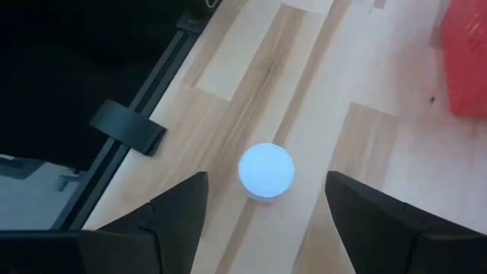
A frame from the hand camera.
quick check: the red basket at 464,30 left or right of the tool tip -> Right
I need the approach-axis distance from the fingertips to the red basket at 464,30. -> 96 millimetres
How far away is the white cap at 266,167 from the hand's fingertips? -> 19 millimetres
